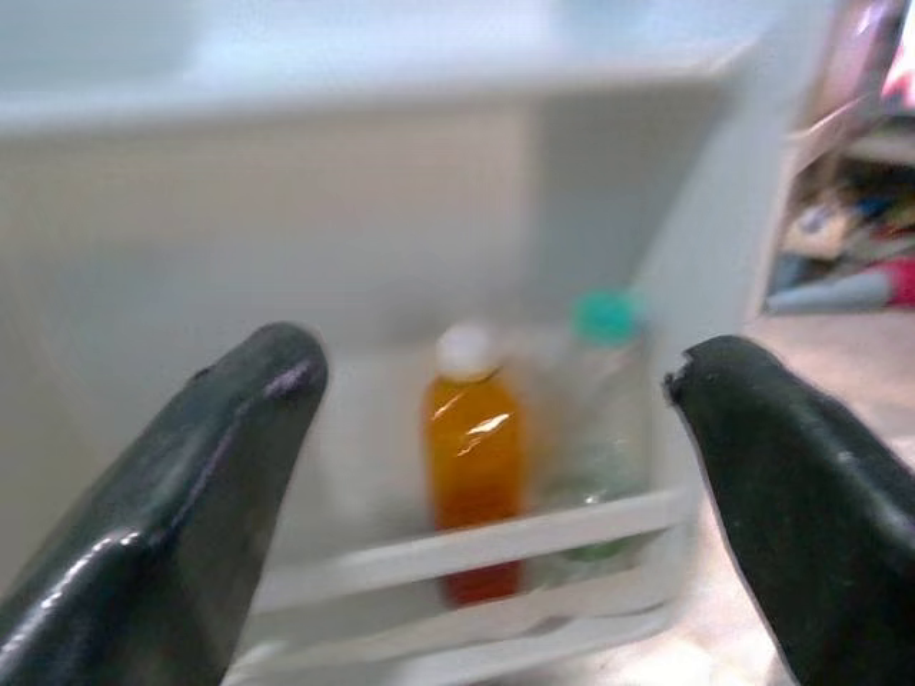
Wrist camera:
When the green cap at column 608, row 317 and the white cap at column 468, row 356 are slid together sideways, which edge of the white cap at column 468, row 356 makes contact, left or right?
(A) left
(B) right
(B)
Does nudging the white cap at column 468, row 356 on its right side, as the camera sees it, move it closer or farther, relative to the green cap at column 608, row 317?
(A) farther
(B) closer
(A)
